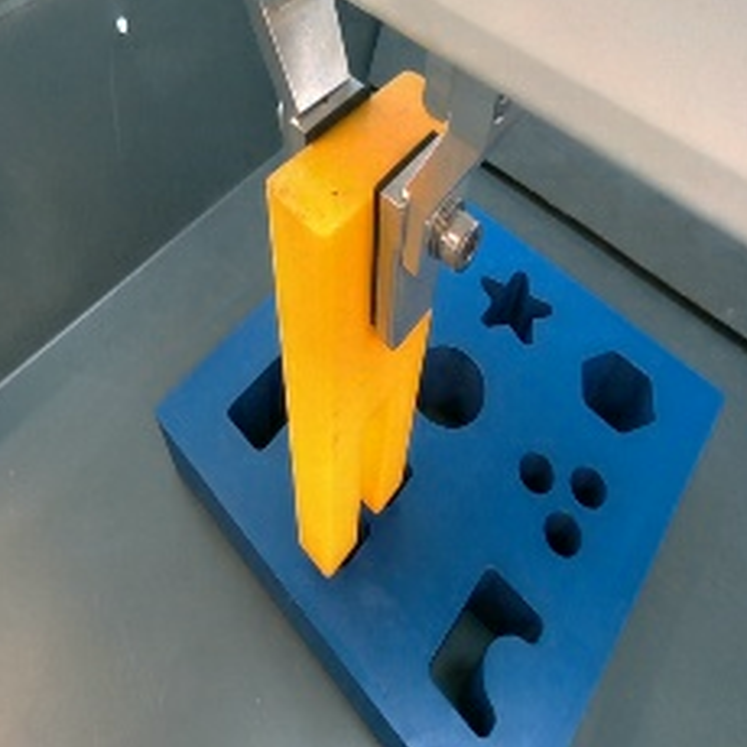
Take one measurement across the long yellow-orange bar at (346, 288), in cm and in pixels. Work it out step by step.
Physical size: about 14.9 cm
Opposite edges: (337, 570), (352, 115)
Size in the image = sqrt((352 - 337)^2 + (570 - 115)^2) = 455 px
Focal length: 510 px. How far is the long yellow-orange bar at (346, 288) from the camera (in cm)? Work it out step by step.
Depth = focal length * physical size / size in the image = 510 * 14.9 / 455 = 16.7 cm
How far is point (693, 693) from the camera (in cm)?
26.2
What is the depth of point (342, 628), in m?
0.227
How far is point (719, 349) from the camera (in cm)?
36.1
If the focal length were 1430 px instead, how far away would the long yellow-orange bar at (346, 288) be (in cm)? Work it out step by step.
Depth = focal length * physical size / size in the image = 1430 * 14.9 / 455 = 46.8 cm
